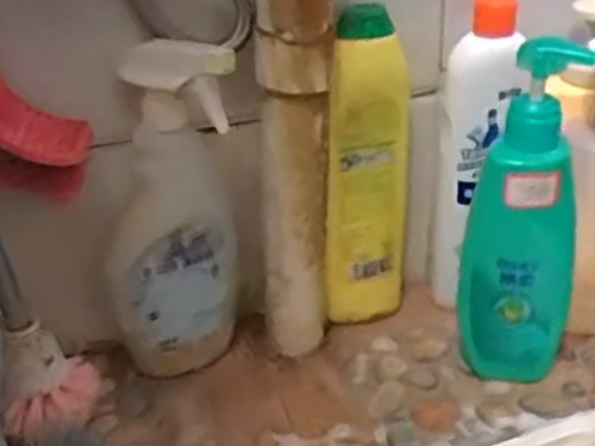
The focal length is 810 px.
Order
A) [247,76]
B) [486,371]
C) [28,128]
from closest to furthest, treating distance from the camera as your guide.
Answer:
[28,128], [247,76], [486,371]

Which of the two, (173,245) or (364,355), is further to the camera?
(364,355)

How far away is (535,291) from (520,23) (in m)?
0.191

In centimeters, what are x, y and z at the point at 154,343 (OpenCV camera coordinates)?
(-10.6, 9.0, 60.0)

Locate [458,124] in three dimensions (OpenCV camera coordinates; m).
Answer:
(0.123, -0.076, 0.624)

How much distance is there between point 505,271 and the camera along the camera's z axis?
560 millimetres

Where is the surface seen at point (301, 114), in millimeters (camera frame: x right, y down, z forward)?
(3, -72, 539)

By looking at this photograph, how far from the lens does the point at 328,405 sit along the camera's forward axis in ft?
1.939

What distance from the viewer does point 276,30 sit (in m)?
0.512

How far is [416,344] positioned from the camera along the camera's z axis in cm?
65.7

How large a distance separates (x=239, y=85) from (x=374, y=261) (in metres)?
0.188

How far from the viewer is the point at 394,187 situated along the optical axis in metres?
0.631

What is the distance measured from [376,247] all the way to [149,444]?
231 millimetres

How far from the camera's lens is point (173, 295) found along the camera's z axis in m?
0.588

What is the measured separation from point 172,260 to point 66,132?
120 millimetres

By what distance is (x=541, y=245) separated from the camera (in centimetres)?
55.0

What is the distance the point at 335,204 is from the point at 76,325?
0.221 m

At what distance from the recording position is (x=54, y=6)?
1.730 ft

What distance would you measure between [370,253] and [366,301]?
0.152 ft

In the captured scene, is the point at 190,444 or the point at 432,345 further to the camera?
the point at 432,345

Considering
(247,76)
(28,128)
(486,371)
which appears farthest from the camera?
(486,371)

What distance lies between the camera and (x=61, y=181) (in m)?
0.520

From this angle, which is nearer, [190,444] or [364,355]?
[190,444]
